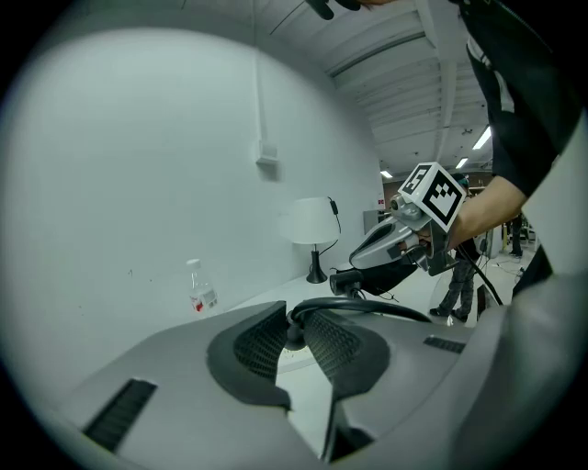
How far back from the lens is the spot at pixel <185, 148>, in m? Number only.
0.335
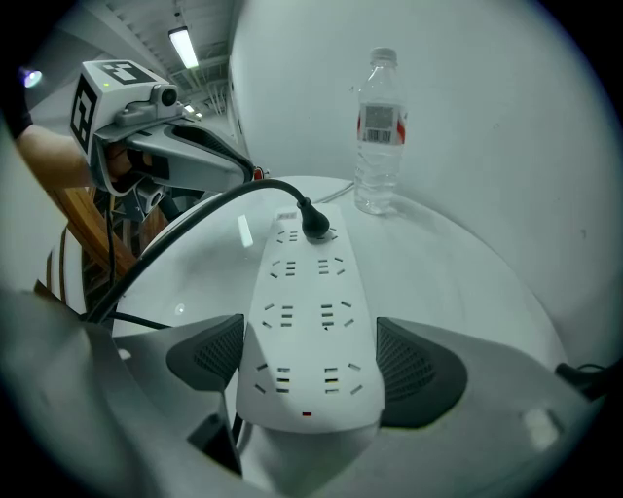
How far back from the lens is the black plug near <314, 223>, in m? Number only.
0.136
